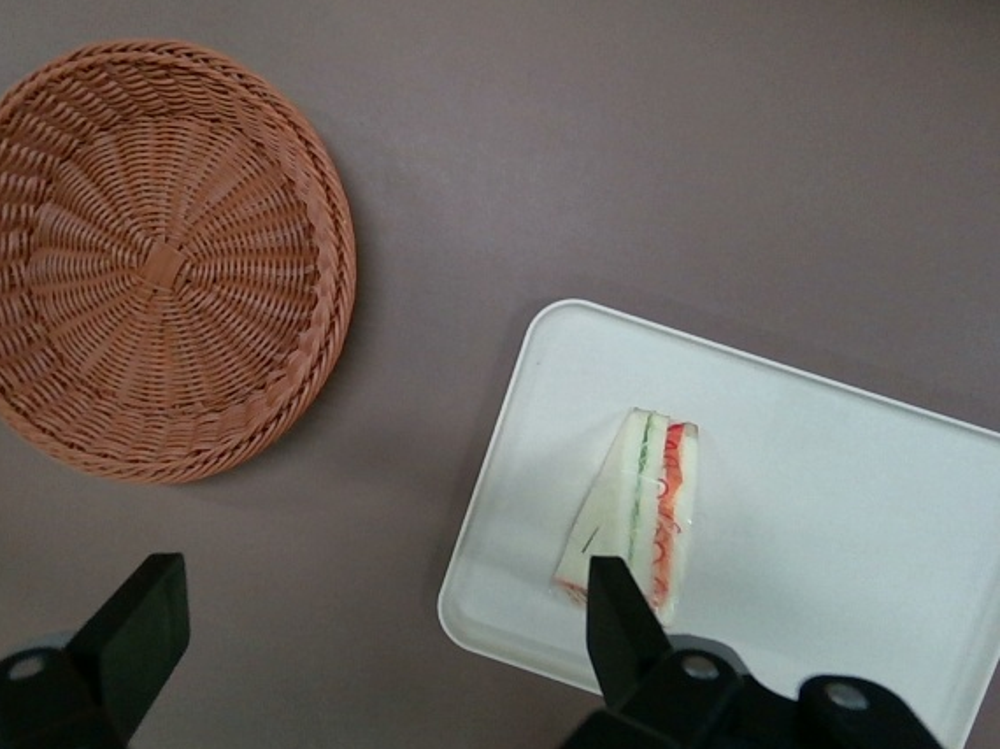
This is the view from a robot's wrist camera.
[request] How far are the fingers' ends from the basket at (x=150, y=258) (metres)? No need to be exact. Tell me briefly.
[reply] The gap is 0.40 meters.
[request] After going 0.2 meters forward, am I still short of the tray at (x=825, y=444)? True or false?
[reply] True
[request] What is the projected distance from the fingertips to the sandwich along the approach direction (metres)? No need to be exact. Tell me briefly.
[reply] That'd be 0.27 meters.
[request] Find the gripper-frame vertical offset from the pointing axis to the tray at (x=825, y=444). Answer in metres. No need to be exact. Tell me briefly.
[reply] It's 0.07 meters down in the gripper's frame.
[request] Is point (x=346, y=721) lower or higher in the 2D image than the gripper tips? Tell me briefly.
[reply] Point (x=346, y=721) is lower in the 2D image.
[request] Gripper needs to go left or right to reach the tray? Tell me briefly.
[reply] Should be right.
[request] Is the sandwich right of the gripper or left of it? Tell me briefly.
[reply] Confirmed: right.
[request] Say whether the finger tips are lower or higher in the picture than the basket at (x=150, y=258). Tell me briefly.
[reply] The finger tips are lower in the picture.
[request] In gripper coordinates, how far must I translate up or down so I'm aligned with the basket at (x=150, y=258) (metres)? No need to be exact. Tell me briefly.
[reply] Move 0.06 meters up.
